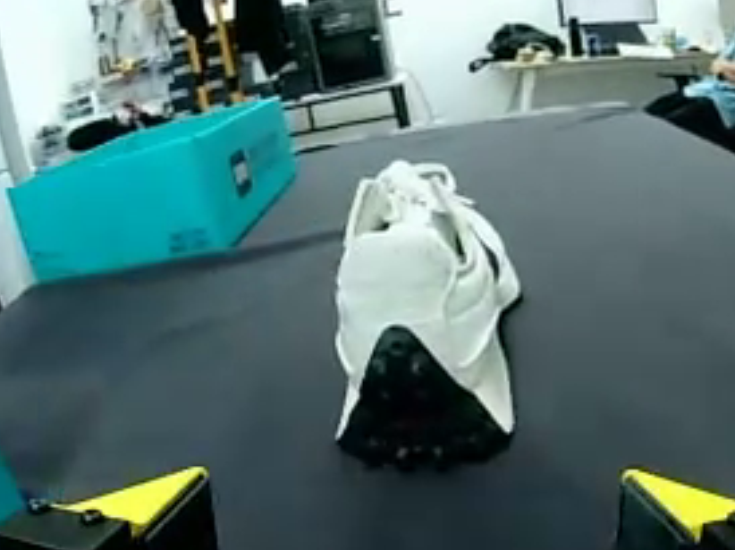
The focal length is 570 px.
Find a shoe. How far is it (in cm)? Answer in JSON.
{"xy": [427, 285], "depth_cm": 25.0}
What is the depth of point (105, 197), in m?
0.591
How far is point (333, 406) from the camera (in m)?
0.328
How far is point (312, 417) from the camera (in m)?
0.321
